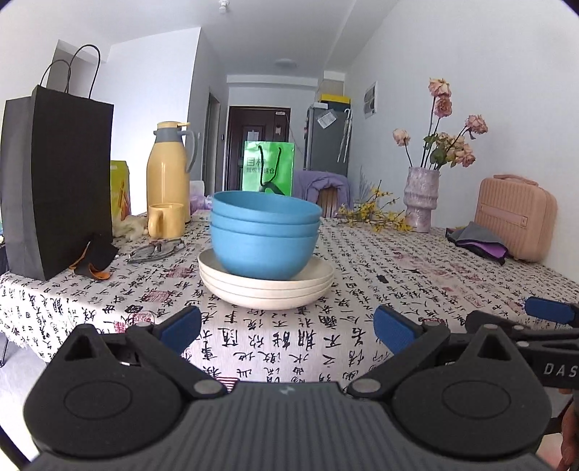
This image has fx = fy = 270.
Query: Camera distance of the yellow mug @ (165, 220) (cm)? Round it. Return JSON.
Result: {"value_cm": 61}
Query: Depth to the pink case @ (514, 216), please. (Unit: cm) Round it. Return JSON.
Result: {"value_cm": 63}
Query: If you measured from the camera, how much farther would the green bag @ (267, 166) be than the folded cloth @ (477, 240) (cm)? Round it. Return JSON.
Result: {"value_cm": 22}
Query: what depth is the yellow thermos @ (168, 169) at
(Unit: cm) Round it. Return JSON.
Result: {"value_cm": 72}
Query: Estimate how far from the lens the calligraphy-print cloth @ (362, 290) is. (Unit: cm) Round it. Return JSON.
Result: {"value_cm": 42}
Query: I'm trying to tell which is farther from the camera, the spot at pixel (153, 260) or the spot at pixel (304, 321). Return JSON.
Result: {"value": "spot at pixel (153, 260)"}
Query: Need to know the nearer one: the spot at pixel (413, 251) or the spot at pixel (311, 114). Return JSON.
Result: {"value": "spot at pixel (413, 251)"}
